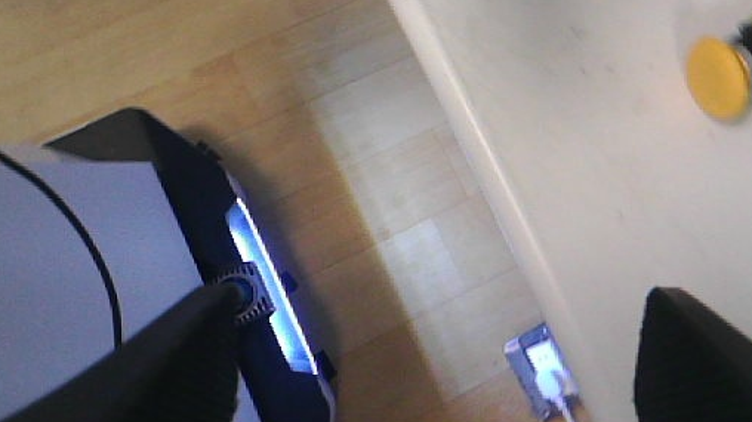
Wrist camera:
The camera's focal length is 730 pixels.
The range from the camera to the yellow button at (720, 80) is 33.7cm.
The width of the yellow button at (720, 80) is 3.8cm.
